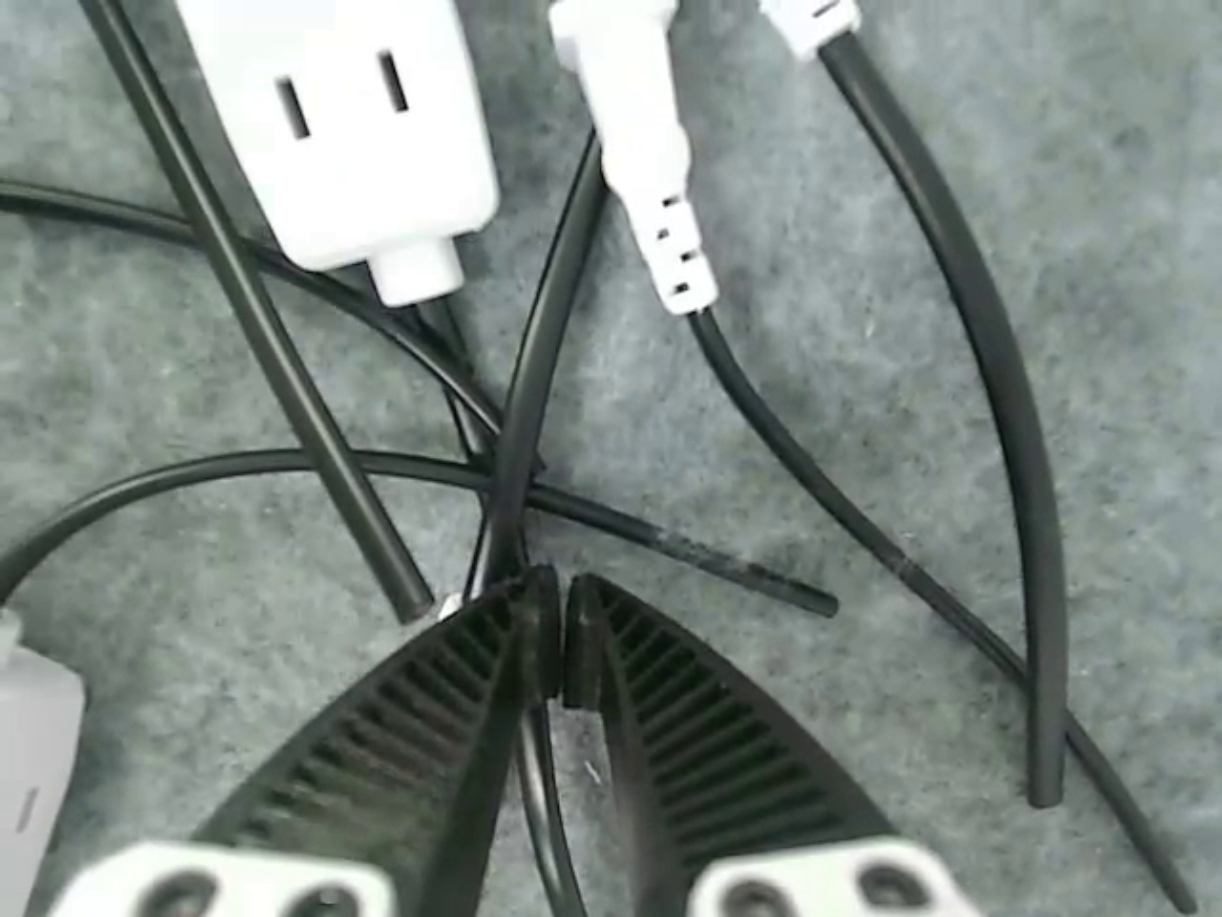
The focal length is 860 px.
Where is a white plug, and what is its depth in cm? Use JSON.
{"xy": [346, 100], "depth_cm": 10.1}
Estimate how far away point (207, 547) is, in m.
0.127
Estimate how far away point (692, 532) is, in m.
0.132
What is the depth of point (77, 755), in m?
0.130
